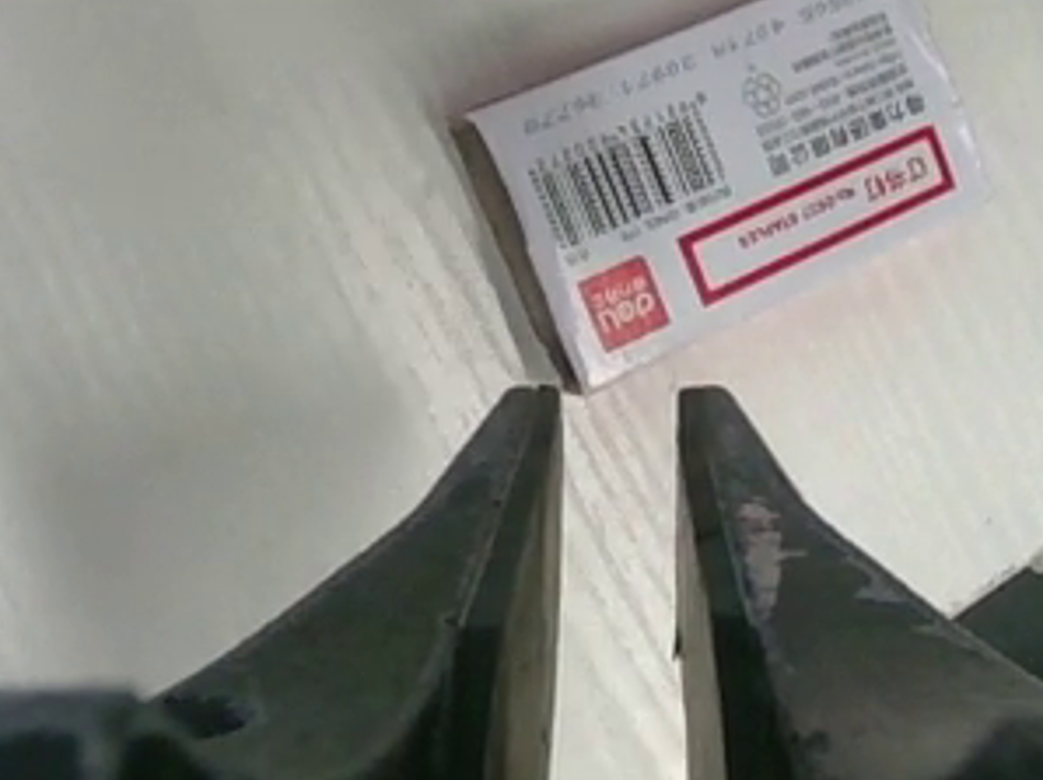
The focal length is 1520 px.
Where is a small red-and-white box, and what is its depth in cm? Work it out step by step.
Position in the image: (722, 159)
Endpoints: (674, 31), (782, 297)
Span in the image = √((782 - 674)² + (297 - 31)²) = 287 px
Physical span ≈ 3.8 cm
Depth = focal length · physical span / span in the image = 1520 · 3.8 / 287 = 20.1 cm
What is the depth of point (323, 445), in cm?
19.2
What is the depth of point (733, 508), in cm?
10.8
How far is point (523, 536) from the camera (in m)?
0.10
